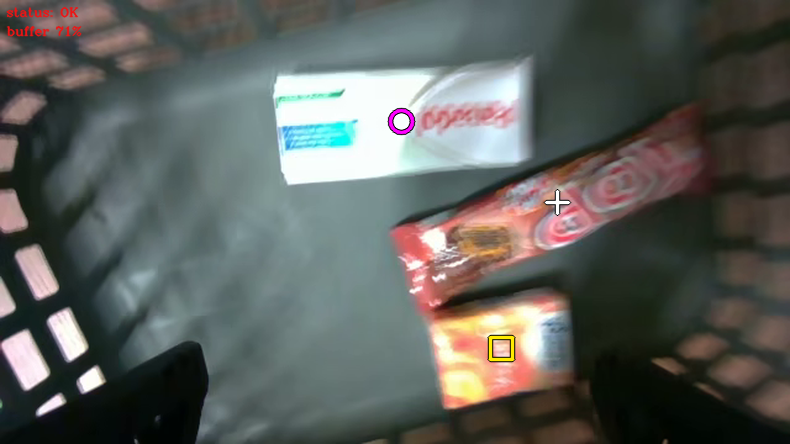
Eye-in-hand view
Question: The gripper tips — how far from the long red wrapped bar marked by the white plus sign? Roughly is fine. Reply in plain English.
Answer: It's 15 cm.

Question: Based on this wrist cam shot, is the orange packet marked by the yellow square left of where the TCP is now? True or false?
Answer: false

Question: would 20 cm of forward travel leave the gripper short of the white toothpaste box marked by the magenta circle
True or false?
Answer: false

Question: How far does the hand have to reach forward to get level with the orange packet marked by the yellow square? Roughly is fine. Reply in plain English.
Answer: 10 cm from the fingertips.

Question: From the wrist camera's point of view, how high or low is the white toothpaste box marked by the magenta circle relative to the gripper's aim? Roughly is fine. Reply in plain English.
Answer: Should be 3 cm up.

